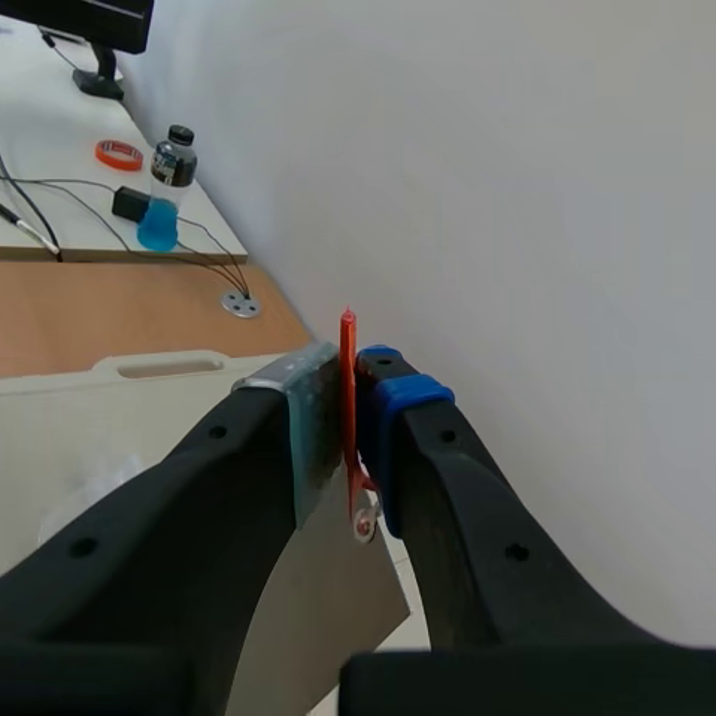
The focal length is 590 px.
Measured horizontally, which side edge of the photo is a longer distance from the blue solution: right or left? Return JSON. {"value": "right"}
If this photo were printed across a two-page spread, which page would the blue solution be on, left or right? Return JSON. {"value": "left"}
